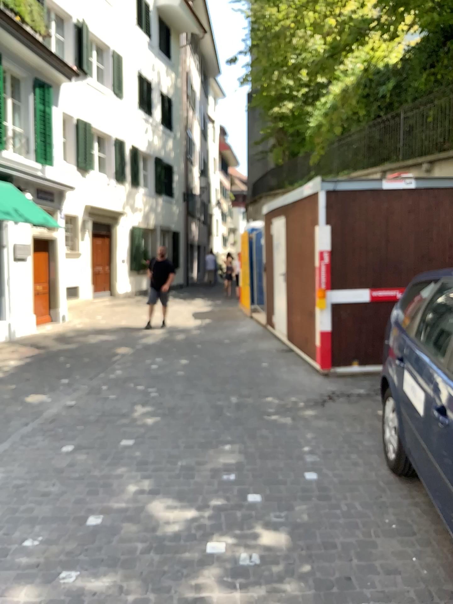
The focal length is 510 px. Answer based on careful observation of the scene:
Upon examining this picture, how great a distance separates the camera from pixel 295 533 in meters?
2.88

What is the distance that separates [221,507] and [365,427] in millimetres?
1785

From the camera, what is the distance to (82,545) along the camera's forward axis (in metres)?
2.84

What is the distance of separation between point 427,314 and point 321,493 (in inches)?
52.8

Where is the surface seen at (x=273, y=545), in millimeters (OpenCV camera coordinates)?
(251, 1327, 2773)

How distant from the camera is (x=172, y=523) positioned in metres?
3.02

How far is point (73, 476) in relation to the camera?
12.1ft

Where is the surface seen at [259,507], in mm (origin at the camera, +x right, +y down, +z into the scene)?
(200, 1289, 3184)

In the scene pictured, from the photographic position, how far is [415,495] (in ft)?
10.6

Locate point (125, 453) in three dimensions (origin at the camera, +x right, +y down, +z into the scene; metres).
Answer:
(-0.82, 1.22, 4.09)

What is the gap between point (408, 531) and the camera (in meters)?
2.86

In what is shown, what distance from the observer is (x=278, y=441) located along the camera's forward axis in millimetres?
4258

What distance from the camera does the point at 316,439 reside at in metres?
4.27

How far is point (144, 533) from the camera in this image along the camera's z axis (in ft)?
9.62
